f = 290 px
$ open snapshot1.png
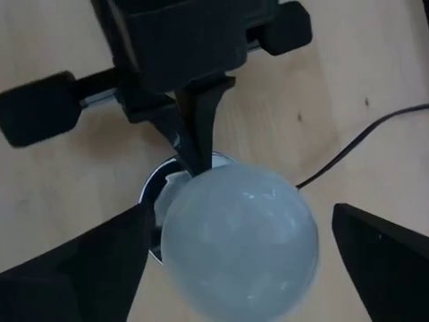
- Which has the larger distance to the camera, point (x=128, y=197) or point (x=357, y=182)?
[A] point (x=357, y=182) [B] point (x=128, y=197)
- A
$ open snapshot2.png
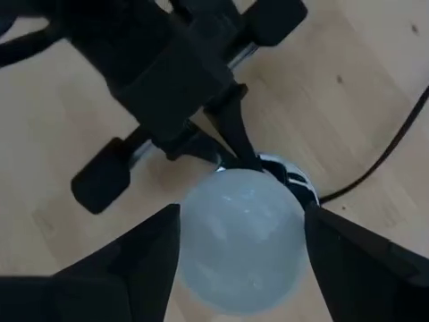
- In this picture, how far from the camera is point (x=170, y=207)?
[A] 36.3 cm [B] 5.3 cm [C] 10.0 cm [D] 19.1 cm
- C
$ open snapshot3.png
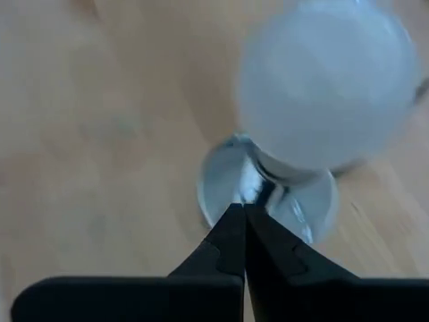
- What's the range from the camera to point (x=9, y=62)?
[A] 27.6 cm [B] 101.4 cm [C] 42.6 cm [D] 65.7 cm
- A
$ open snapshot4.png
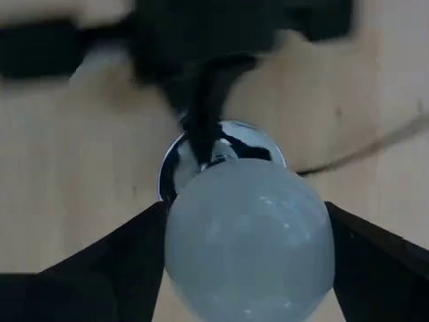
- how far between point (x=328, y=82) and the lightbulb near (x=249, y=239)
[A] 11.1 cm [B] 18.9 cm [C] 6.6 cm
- B
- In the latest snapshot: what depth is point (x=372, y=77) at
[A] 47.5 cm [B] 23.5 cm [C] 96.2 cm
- B
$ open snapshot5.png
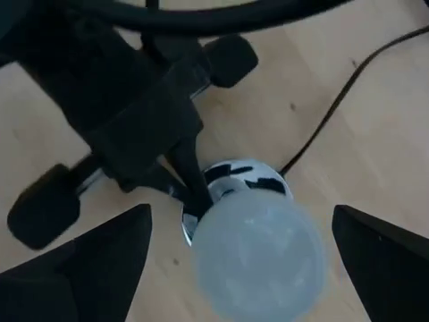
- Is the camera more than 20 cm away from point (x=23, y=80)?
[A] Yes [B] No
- A
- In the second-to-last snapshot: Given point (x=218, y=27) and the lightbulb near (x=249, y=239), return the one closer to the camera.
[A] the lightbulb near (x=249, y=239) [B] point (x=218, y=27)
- A
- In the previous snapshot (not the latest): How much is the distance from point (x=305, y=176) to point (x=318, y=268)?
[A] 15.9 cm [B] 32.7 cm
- A
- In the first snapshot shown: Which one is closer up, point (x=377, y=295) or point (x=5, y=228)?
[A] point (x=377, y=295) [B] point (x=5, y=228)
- A
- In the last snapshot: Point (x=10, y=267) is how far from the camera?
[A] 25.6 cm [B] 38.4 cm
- A
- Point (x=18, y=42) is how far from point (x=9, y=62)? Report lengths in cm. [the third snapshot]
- 2.7 cm
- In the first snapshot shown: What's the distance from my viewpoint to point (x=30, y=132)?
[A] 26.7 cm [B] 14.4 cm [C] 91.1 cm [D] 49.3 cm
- B
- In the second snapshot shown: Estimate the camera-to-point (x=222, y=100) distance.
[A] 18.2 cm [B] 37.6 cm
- A
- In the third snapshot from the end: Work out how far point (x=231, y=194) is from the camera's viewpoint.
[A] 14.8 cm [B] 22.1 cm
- B
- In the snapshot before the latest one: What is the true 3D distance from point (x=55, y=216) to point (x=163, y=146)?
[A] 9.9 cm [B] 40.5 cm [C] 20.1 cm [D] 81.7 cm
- A
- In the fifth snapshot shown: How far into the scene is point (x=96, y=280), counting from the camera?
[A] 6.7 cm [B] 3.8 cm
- A
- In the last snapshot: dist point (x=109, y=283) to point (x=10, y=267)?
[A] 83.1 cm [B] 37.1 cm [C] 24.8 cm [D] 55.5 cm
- C
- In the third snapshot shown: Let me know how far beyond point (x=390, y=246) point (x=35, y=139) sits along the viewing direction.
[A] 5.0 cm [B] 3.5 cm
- B
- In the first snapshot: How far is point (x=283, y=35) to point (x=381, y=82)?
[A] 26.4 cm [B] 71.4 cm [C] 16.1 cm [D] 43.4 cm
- C
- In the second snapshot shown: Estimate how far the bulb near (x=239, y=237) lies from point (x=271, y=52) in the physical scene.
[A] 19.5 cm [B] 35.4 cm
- A
